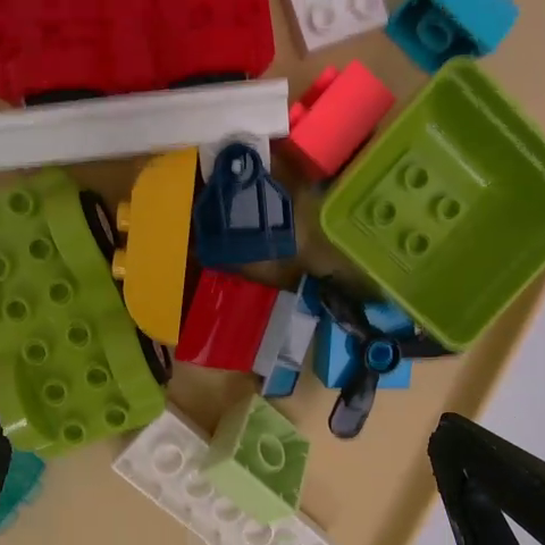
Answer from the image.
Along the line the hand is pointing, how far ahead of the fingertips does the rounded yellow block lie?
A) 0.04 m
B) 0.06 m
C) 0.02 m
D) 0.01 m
B) 0.06 m
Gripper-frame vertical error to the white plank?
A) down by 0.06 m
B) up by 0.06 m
B) up by 0.06 m
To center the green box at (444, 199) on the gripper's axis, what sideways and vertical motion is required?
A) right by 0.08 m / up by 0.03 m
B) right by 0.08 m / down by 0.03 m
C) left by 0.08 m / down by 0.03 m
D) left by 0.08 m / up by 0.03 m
A) right by 0.08 m / up by 0.03 m
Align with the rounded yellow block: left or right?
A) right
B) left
B) left
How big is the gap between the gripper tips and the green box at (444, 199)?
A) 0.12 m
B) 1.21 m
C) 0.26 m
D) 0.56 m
A) 0.12 m
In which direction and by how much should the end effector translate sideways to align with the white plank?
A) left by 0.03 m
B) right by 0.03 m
A) left by 0.03 m
